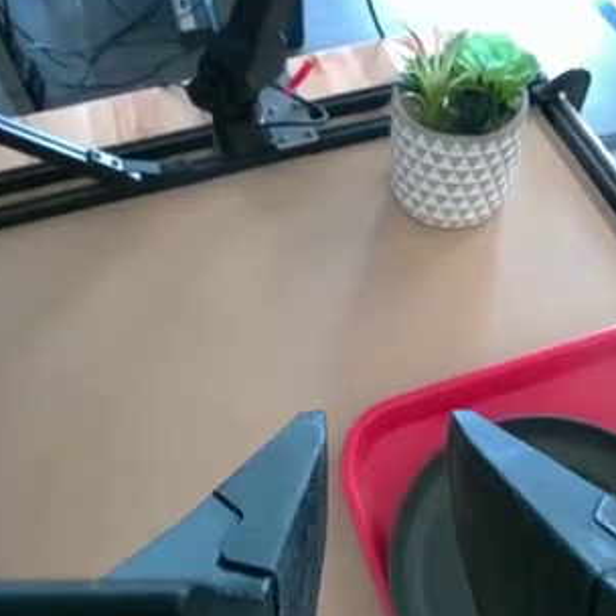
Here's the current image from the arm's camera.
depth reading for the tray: 23.9 inches
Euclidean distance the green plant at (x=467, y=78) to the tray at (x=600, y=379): 11.9 inches
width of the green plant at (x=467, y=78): 4.9 inches
